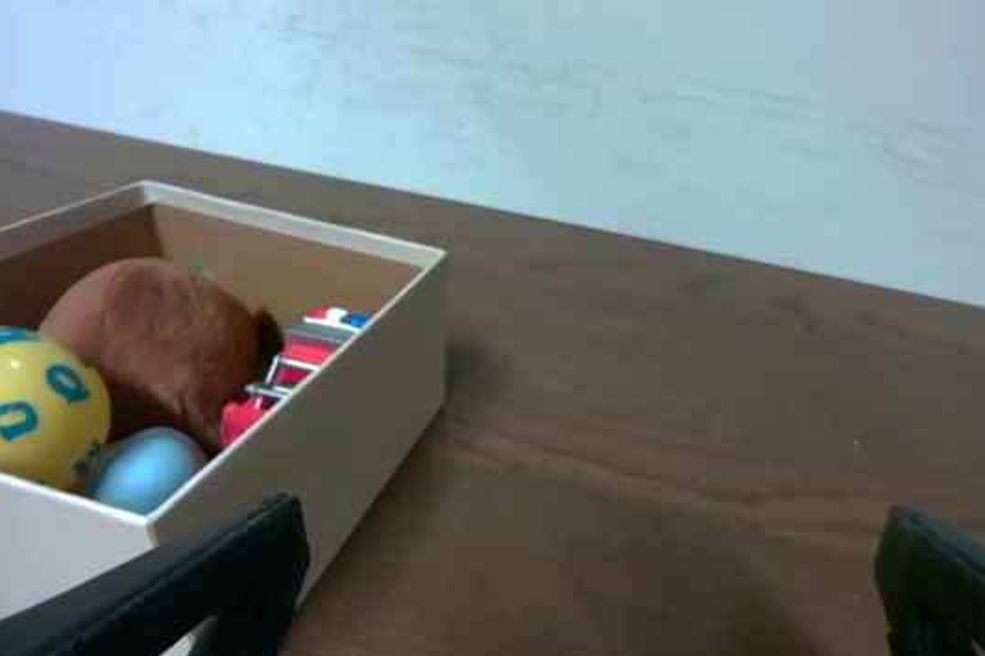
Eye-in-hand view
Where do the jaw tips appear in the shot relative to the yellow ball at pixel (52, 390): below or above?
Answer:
below
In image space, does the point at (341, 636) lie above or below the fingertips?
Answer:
below
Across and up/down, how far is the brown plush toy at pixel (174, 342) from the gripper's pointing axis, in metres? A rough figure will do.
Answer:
0.18 m to the left and 0.04 m down
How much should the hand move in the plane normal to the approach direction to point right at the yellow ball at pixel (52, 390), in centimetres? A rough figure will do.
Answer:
18 cm to the left and 3 cm down
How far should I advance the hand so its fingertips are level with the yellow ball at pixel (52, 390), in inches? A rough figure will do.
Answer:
4 in
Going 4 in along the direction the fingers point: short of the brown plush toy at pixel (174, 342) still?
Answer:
yes
